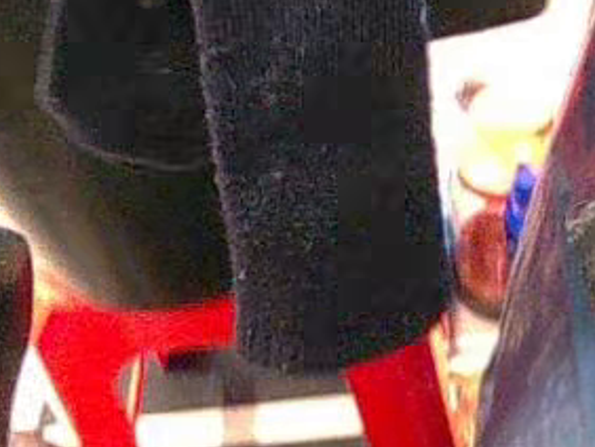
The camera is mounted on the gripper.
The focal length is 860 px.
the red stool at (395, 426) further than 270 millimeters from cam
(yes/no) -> Yes
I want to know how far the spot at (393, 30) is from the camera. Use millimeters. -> 138 millimeters
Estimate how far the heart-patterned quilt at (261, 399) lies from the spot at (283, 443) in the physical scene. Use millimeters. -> I don't see the heart-patterned quilt anywhere in the frame.
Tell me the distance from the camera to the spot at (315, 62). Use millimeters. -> 139 millimeters
